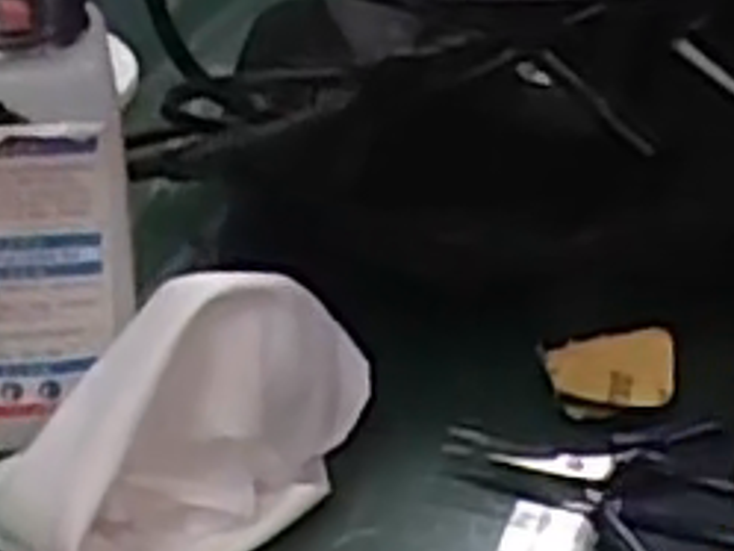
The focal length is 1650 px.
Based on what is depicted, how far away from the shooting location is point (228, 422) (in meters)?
0.388

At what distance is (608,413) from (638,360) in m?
0.026

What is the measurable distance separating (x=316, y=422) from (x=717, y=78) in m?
0.160

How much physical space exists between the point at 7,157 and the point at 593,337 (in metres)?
0.185

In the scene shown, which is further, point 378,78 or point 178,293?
point 378,78

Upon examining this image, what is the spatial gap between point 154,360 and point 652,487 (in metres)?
0.137

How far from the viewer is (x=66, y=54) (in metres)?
0.382

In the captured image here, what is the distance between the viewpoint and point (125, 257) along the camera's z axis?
403 millimetres

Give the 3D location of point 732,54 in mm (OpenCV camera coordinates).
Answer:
(111, -67, 503)

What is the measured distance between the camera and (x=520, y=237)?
0.469 meters

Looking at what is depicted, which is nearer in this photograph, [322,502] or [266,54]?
[322,502]

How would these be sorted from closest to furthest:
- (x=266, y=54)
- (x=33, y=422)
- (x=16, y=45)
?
(x=16, y=45) < (x=33, y=422) < (x=266, y=54)

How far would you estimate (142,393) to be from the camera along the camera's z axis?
0.374m

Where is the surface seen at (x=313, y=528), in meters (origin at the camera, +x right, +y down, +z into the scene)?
(-0.013, 0.063, 0.408)

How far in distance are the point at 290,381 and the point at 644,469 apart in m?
0.100

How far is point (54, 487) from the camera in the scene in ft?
1.233

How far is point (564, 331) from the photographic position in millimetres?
481

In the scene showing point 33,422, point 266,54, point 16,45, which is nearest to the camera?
point 16,45

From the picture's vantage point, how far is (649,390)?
1.510 feet

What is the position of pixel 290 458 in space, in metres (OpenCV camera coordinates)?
(-0.019, 0.046, 0.411)

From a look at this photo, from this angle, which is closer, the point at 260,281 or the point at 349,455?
the point at 260,281

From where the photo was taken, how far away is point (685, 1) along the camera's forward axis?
502mm

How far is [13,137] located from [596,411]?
0.175 m
